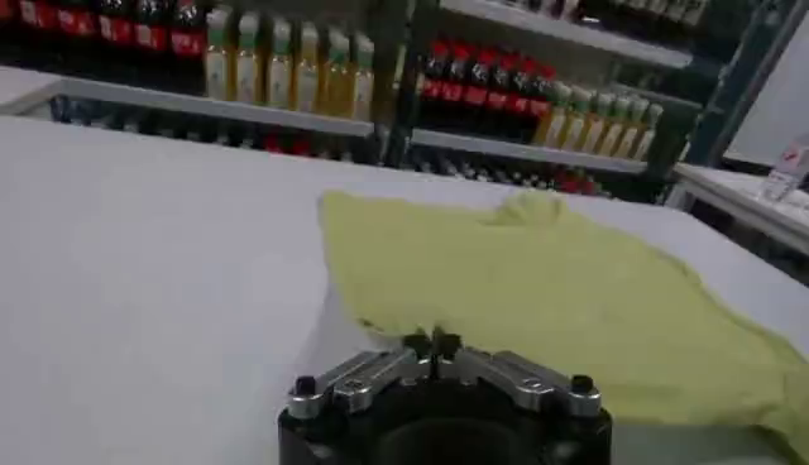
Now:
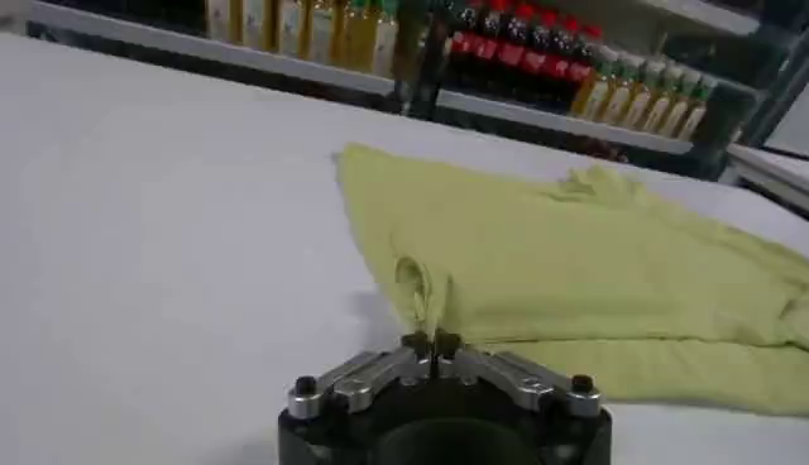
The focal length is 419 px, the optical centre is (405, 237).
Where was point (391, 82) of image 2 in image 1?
[370, 125]
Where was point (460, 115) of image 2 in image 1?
[434, 150]
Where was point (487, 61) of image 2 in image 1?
[454, 103]
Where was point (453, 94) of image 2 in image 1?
[426, 132]
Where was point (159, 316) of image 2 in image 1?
[207, 333]
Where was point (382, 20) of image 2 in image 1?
[360, 73]
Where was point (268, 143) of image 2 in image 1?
[267, 201]
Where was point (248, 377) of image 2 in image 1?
[266, 367]
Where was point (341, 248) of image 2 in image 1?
[325, 281]
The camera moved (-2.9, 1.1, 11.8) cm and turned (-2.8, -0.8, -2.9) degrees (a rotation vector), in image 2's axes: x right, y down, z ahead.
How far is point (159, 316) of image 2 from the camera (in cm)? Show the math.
Match in image 1: (207, 333)
Lens distortion: small
Without the rotation = (207, 333) rotated by (2.8, 0.8, 2.9) degrees = (212, 301)
Parallax in x = 212 - 159 = 53 px
Pixels from centre = 212 - 405 = -193 px
Depth = (focal length * move right - pixels from centre * move ahead) / parallax = (419 * (-2.9) - (-193) * 11.8) / 53 = (-1215.1 - (-2277.4)) / 53 = 1062.3 / 53 = 20.0 cm
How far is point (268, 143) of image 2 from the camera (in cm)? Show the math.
Match in image 1: (267, 201)
Lens distortion: small
Without the rotation = (267, 201) rotated by (2.8, 0.8, 2.9) degrees = (275, 174)
Parallax in y = 174 - 143 = 31 px
Pixels from centre = 174 - 237 = -63 px
Depth = (focal length * move down - pixels from centre * move ahead) / parallax = (419 * 1.1 - (-63) * 11.8) / 31 = (460.9 - (-743.4)) / 31 = 1204.3 / 31 = 38.8 cm
